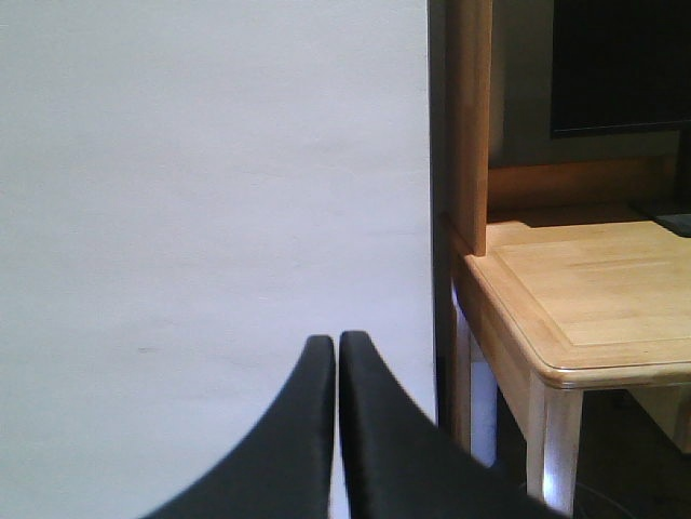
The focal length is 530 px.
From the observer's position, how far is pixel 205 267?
0.815m

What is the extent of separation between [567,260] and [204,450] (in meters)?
0.666

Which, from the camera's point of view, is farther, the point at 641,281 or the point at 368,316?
the point at 368,316

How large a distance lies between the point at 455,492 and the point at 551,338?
1.816 ft

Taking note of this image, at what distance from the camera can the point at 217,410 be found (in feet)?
2.959

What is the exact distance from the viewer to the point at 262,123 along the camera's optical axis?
74.1cm

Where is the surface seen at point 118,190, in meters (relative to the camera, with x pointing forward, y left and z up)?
(0.775, 0.312, 0.067)

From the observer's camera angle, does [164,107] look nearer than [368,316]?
Yes

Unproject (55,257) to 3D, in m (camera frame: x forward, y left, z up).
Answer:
(0.812, 0.420, -0.031)

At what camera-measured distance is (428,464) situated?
0.070 meters

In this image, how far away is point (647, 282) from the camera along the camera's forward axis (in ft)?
2.201

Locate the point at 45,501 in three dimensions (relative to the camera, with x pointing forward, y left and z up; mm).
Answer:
(978, 524, -477)

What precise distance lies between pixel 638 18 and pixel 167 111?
2.176 feet

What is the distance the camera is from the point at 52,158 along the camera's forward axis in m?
0.760

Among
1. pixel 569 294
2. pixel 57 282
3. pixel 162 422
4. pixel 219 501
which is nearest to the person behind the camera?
pixel 219 501

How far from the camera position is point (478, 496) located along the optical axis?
2.43 inches

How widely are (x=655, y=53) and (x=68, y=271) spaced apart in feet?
3.003

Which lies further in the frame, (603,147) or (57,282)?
(603,147)

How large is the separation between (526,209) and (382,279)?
34.8 cm

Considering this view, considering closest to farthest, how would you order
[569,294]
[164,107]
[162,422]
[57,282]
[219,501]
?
[219,501]
[569,294]
[164,107]
[57,282]
[162,422]

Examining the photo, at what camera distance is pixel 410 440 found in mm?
77

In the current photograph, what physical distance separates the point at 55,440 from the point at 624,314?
0.903 metres

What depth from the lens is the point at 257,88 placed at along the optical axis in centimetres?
72.5
